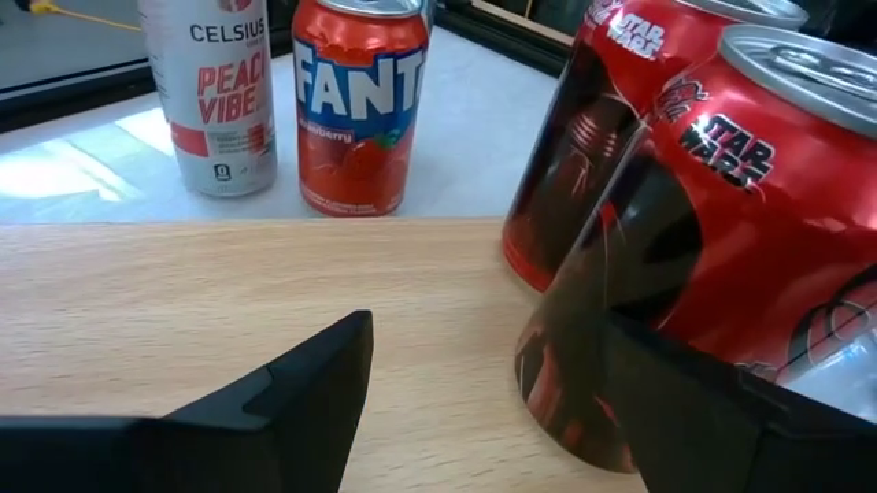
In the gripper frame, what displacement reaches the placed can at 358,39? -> Move the gripper 4.7 cm to the left, 7.7 cm up and 11.6 cm forward.
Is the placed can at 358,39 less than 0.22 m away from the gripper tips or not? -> Yep.
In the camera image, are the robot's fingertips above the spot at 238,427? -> Yep.
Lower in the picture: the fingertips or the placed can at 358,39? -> In the picture, the fingertips appear lower than the placed can at 358,39.
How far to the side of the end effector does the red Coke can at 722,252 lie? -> 4.5 cm to the right or so.
